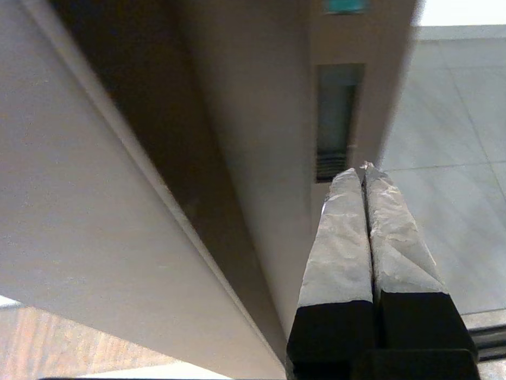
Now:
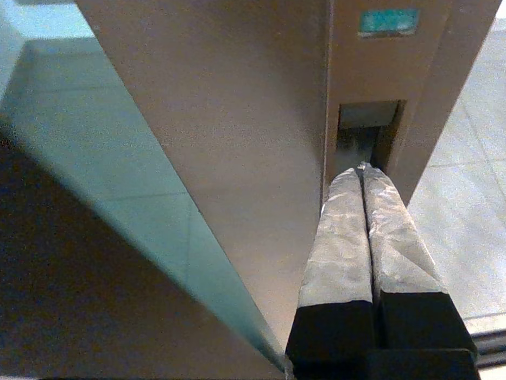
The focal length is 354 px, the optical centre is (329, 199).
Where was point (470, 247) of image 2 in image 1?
[471, 245]
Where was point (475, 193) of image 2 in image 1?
[476, 193]
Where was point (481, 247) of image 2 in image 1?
[481, 245]
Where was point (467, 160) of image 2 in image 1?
[468, 161]
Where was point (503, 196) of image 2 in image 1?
[503, 197]
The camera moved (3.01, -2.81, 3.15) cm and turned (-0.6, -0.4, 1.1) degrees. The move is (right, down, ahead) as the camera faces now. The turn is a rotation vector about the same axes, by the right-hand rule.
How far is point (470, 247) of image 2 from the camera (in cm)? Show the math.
Same point in image 1: (471, 245)
Lens distortion: small
Corrected for the turn = (471, 245) rotated by (0.6, 0.4, -1.1) degrees = (475, 239)
Shift in y = 239 - 247 = -8 px, too small to triangulate
Depth by eye ≈ 132.4 cm
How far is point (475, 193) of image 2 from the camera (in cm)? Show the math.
Same point in image 1: (476, 193)
Lens distortion: small
Corrected for the turn = (476, 193) rotated by (0.6, 0.4, -1.1) degrees = (479, 186)
Shift in y = 186 - 193 = -7 px, too small to triangulate
Depth by eye ≈ 142.7 cm
